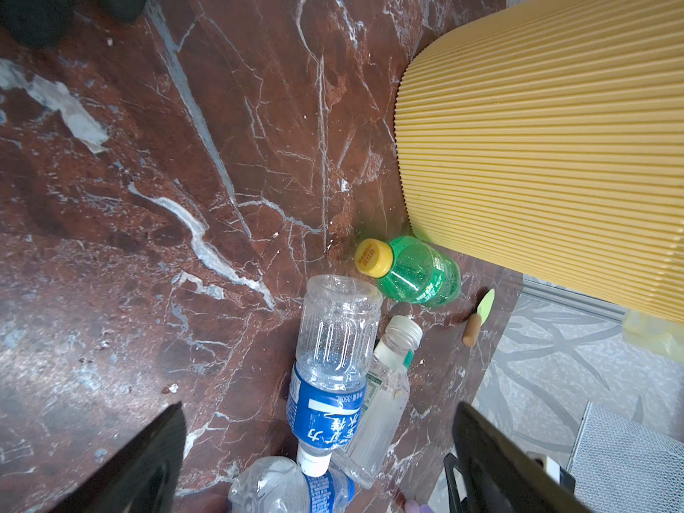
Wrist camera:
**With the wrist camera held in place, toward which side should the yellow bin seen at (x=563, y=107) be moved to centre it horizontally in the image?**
Left.

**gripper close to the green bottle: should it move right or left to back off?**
Left.

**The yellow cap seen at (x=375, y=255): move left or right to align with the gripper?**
Left.

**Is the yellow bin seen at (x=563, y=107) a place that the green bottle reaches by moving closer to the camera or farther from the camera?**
Closer.

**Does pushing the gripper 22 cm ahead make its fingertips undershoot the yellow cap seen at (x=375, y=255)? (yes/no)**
No.

